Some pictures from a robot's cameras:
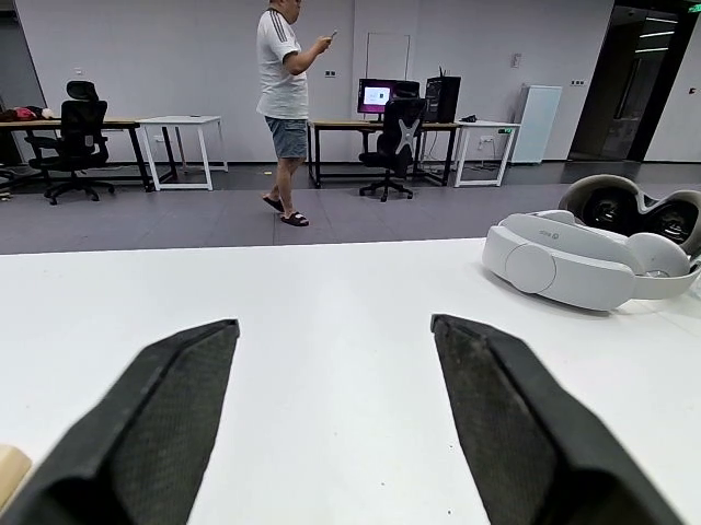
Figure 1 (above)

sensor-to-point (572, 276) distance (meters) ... 0.328
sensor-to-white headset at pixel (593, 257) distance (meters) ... 0.326
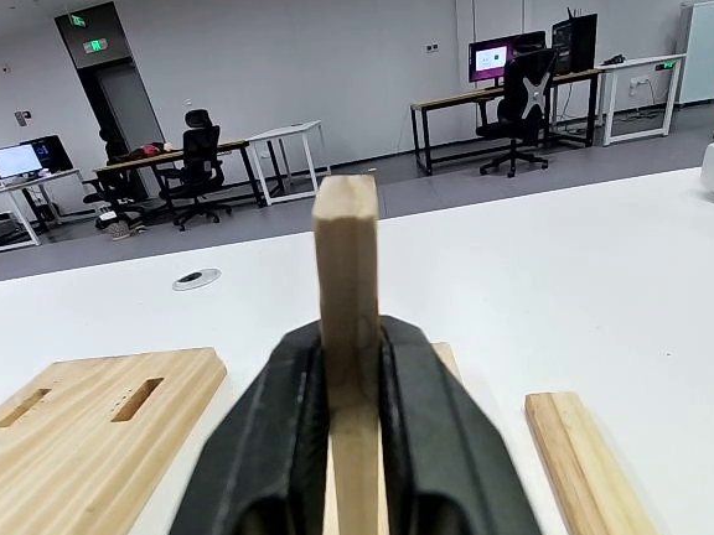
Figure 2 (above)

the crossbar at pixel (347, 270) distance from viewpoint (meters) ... 0.072
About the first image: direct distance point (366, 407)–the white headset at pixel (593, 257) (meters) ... 0.273
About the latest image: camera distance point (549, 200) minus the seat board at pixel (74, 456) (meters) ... 0.266
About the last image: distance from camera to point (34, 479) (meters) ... 0.180
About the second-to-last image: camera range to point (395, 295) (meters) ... 0.346
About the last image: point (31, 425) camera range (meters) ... 0.217
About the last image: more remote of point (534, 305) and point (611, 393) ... point (534, 305)
